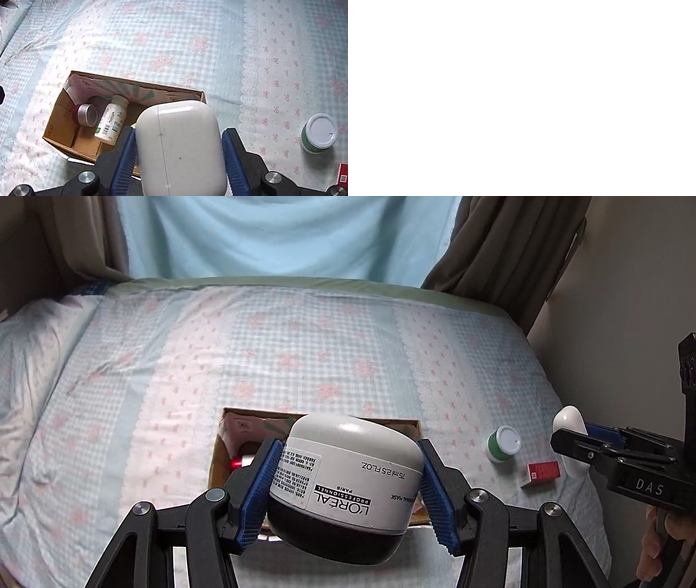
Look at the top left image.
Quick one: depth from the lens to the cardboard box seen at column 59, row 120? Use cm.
45.2 cm
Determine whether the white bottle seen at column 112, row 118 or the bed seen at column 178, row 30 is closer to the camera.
The white bottle
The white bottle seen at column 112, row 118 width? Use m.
0.049 m
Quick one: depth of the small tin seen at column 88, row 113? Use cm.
47.9 cm
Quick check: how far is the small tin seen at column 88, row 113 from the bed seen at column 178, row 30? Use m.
0.318 m
